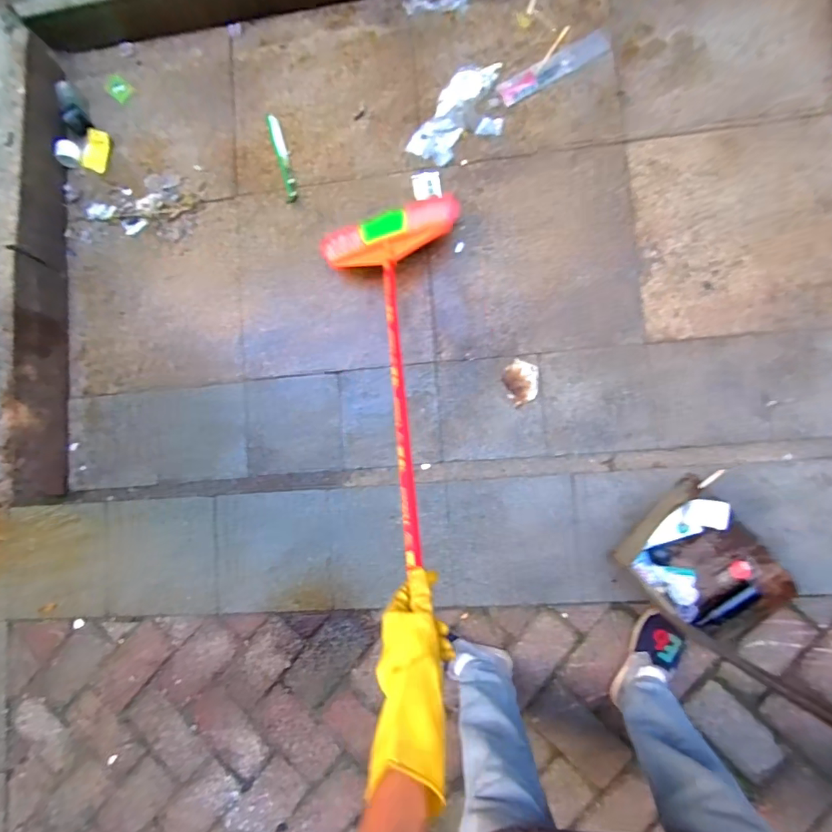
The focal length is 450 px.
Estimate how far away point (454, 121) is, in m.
1.117
